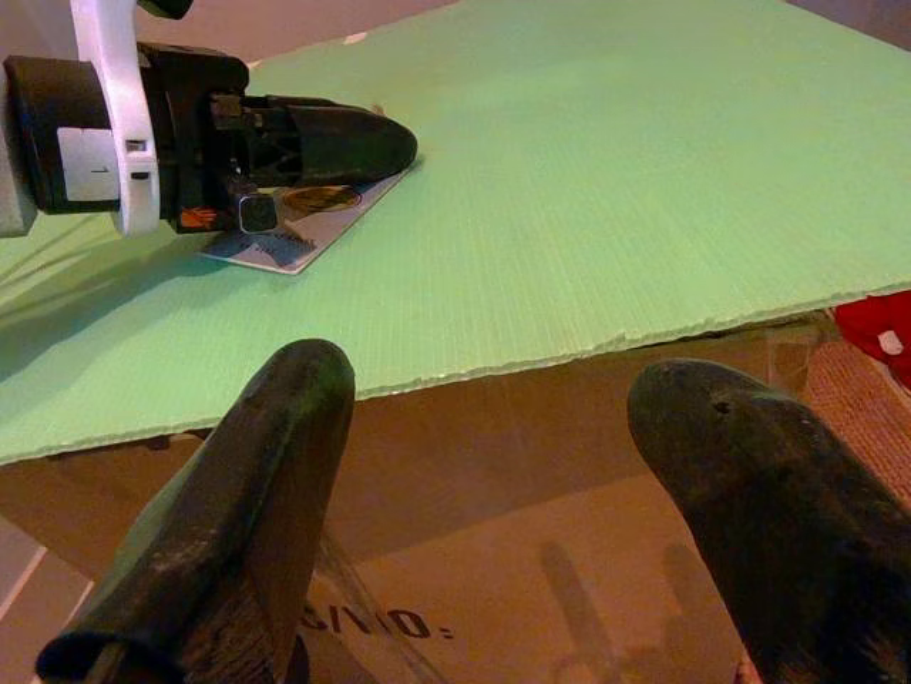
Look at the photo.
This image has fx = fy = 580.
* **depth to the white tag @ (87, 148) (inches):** 7.2
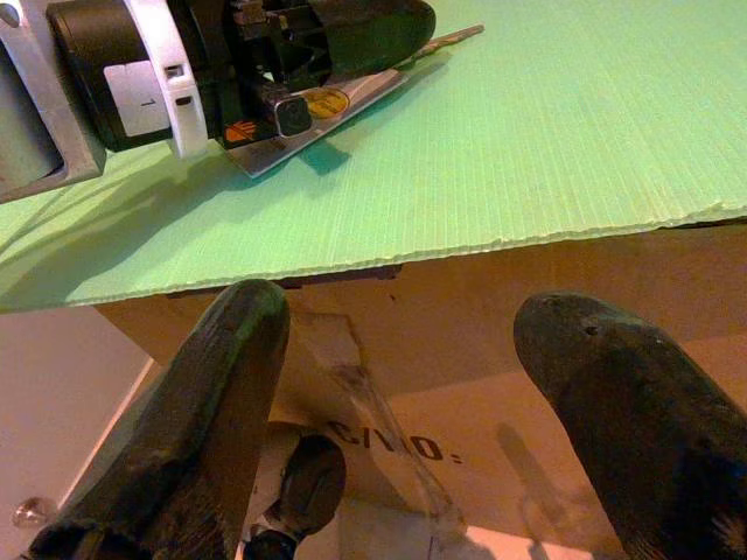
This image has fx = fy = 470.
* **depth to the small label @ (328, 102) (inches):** 8.1
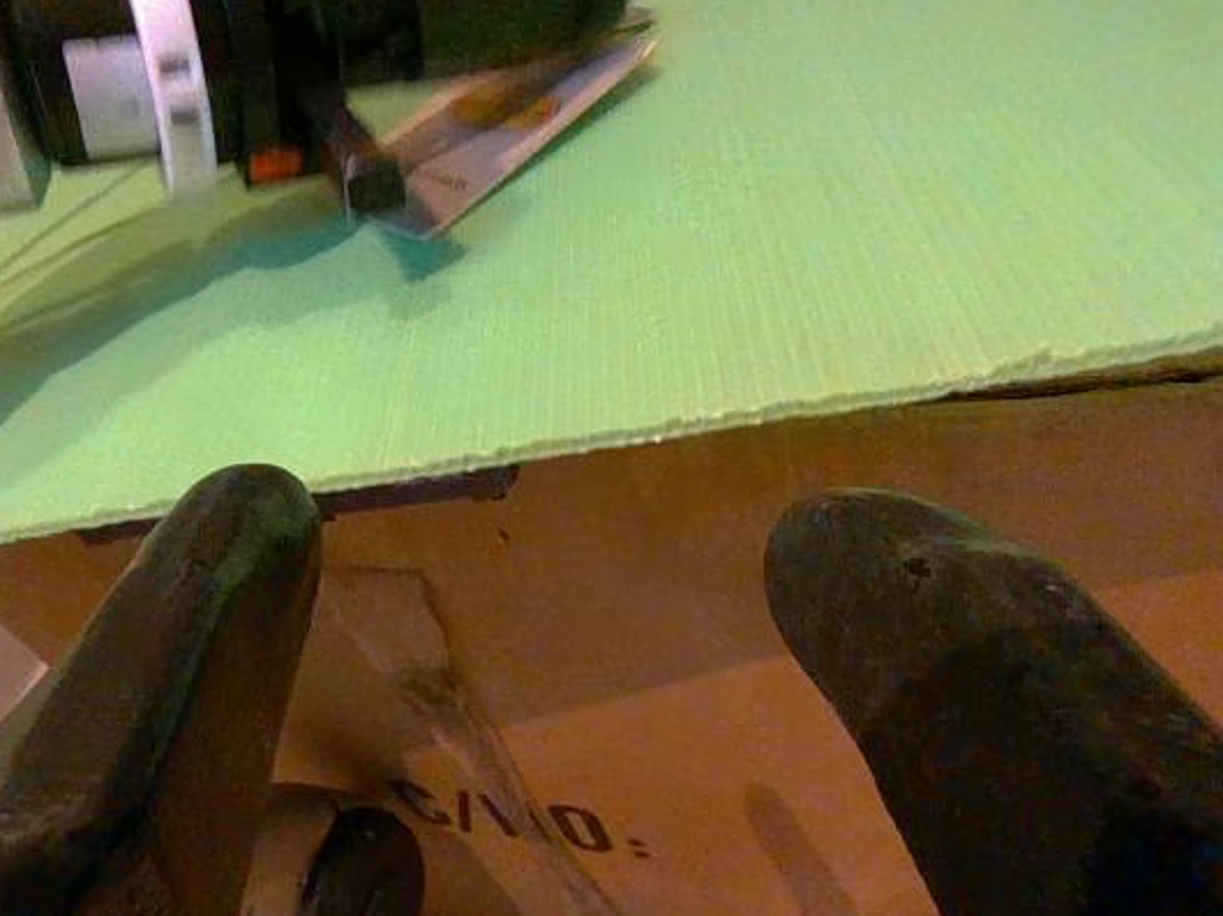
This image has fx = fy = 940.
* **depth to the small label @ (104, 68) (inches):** 7.5
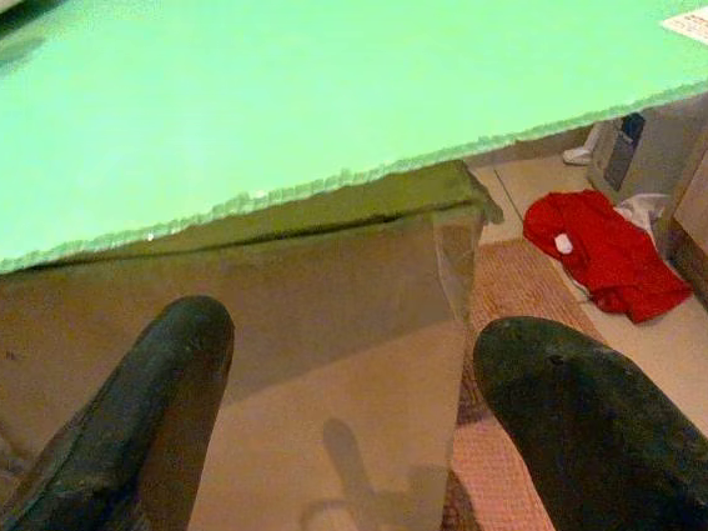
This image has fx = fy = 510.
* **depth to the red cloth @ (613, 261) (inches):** 30.9
